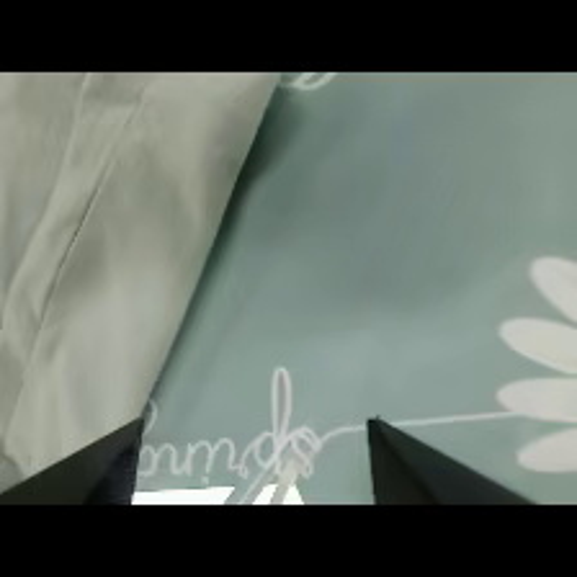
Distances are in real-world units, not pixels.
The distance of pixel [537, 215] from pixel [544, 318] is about 32 mm.
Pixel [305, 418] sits 234 mm from the camera.
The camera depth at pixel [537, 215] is 173 mm.
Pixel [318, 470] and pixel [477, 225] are 116 mm apart.
